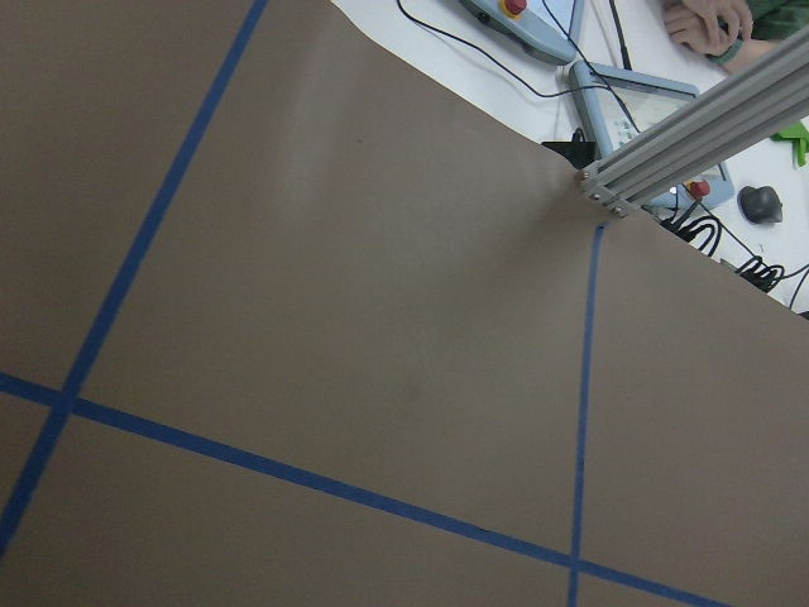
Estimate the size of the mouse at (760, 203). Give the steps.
Physical size ~ 6.0 cm
Edge pixels: (760, 187), (760, 223)
Apparent size = 223 - 187 = 36 px
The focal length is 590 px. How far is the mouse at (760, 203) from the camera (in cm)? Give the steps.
Distance = focal length * physical size / apparent size = 590 * 6.0 / 36 = 98.3 cm
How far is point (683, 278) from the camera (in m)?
0.690
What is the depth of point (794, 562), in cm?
63.2
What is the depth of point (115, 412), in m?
0.357
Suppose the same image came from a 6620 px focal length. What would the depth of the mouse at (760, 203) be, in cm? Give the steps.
Distance = focal length * physical size / apparent size = 6620 * 6.0 / 36 = 1103.3 cm
